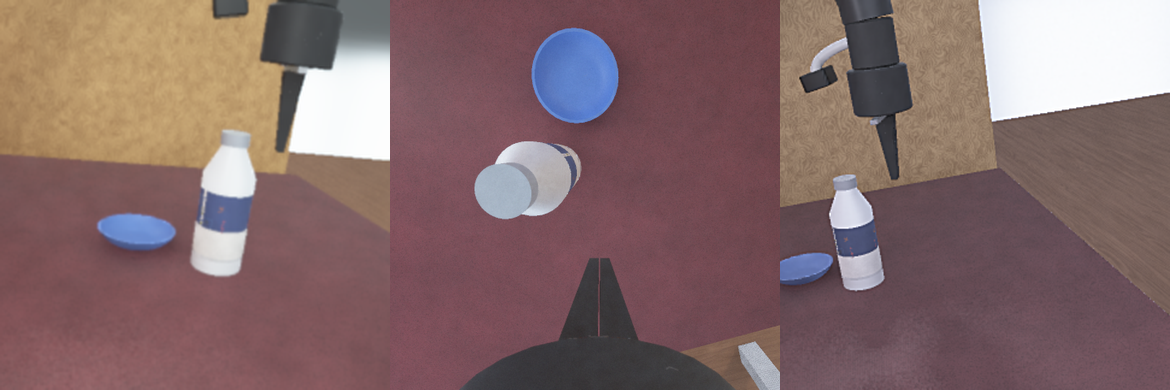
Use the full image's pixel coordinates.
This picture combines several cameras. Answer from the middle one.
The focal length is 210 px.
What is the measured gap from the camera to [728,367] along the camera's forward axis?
1.183 m

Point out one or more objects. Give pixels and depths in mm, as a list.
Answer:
- bottle (521, 185): 115 mm
- bowl (574, 75): 235 mm

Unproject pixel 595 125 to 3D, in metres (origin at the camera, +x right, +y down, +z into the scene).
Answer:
(0.013, -0.082, 0.249)

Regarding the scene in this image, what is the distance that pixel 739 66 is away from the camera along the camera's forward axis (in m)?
0.222

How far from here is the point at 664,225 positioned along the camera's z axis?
268 mm

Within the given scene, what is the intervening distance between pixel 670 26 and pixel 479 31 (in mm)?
206

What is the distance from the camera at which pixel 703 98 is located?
232mm

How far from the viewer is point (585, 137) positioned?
252 millimetres

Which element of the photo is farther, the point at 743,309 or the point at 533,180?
the point at 743,309

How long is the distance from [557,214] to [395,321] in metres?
0.287

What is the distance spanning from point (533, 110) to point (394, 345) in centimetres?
39.8

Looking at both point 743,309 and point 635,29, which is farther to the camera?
point 743,309

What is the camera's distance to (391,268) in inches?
12.19

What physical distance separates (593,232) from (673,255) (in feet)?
0.375

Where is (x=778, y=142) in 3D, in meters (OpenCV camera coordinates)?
(0.235, -0.063, 0.235)

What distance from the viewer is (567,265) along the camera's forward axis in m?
0.290

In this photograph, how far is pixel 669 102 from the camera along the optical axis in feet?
0.775

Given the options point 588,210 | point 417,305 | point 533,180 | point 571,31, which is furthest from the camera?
point 417,305
